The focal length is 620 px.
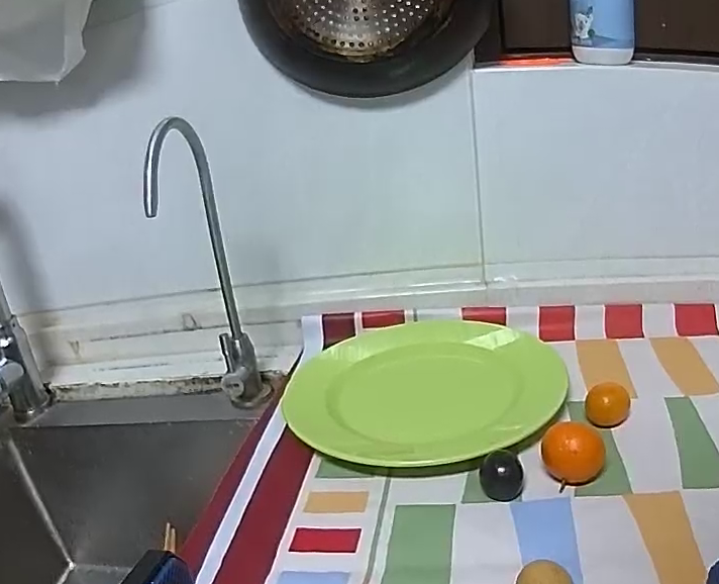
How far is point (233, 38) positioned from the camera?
53.6cm

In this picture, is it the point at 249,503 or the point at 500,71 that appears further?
the point at 500,71

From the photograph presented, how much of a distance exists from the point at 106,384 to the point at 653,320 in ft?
1.80

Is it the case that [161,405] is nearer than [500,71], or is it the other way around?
[500,71]

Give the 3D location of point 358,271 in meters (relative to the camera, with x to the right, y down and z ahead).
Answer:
(-0.001, -0.020, 0.600)

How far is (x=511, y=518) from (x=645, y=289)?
1.021 feet

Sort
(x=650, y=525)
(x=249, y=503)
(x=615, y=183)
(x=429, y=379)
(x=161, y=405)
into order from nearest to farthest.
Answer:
(x=650, y=525) < (x=249, y=503) < (x=429, y=379) < (x=615, y=183) < (x=161, y=405)

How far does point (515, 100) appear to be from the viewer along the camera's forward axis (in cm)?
52.0

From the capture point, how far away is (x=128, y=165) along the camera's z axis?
0.59m

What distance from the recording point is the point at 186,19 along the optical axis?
21.04 inches

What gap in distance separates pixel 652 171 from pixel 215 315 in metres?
0.45

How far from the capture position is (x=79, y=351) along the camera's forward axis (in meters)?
0.66

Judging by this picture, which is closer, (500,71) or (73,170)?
(500,71)

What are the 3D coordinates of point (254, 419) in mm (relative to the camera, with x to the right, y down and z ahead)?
(-91, 108, 523)

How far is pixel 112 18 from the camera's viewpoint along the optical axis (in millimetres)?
541

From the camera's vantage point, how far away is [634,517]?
0.31 metres

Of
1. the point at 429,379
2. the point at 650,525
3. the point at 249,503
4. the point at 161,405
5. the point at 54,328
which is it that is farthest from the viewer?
the point at 54,328

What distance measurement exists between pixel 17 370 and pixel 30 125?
257mm

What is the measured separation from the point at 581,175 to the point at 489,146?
88 millimetres

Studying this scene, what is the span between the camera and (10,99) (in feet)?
1.92

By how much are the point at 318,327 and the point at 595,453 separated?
12.54 inches

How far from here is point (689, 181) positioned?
51.6 centimetres

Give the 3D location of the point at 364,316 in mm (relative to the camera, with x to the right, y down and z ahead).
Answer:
(4, 23, 590)
